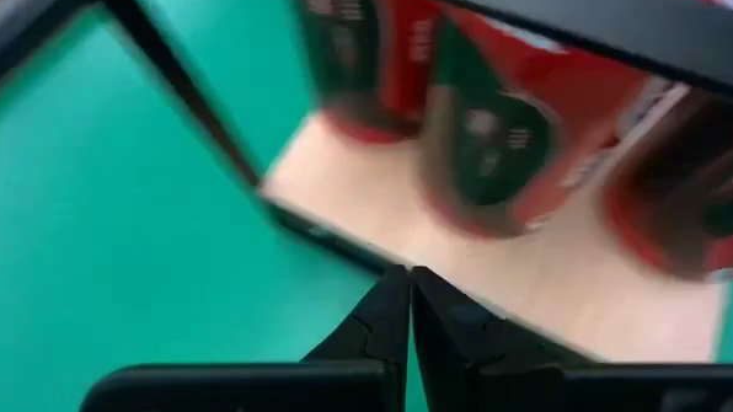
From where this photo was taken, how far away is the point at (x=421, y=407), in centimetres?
19.1 cm

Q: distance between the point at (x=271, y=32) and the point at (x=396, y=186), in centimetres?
18.3 cm

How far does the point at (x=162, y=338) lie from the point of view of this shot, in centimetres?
21.0 cm

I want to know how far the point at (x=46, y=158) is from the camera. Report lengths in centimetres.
25.7 cm

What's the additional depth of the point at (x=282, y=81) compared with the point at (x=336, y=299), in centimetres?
6.3 cm

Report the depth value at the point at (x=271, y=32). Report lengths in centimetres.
29.6 cm

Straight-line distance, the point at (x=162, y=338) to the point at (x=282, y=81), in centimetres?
17.7 cm

